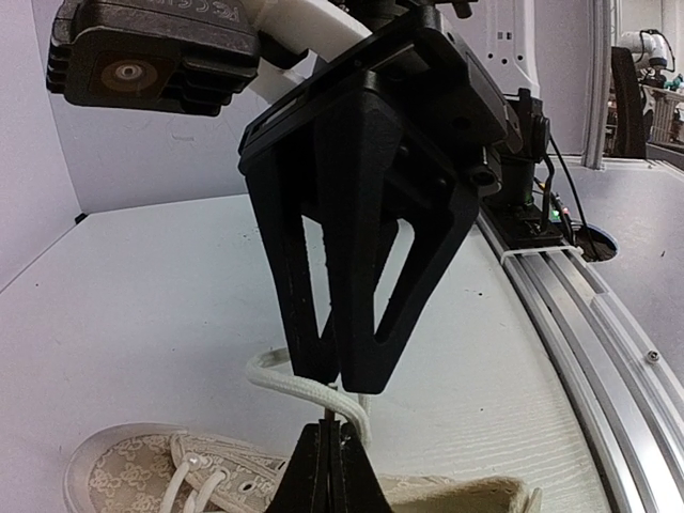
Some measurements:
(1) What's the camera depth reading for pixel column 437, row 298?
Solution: About 0.323 meters
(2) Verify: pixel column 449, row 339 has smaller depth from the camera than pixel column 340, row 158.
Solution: No
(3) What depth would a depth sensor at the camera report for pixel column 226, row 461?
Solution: About 0.155 meters
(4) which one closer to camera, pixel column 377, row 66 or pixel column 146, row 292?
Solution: Pixel column 377, row 66
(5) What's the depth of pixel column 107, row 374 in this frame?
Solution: About 0.269 meters
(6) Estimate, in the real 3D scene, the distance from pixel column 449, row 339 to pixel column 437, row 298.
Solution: About 0.054 meters
